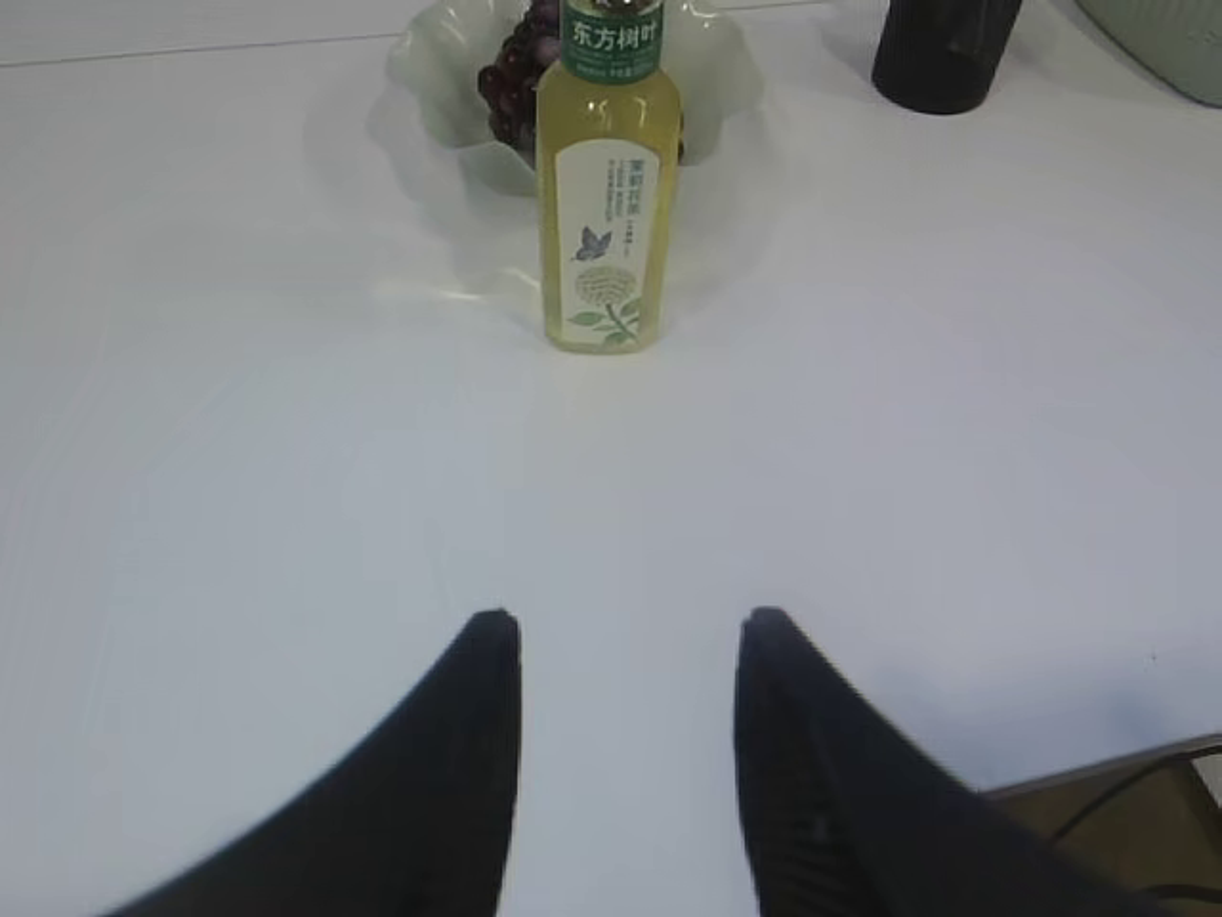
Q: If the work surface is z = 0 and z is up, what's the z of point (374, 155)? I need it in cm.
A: It's 0.0 cm up.
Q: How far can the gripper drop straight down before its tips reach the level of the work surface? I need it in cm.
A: The tips are 24.1 cm up.
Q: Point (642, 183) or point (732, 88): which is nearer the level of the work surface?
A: It's point (732, 88).
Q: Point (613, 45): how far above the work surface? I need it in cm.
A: It's 16.4 cm up.
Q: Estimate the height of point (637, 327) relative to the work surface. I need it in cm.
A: Its height is 1.9 cm.
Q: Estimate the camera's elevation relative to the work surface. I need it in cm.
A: The camera is at 35.4 cm.
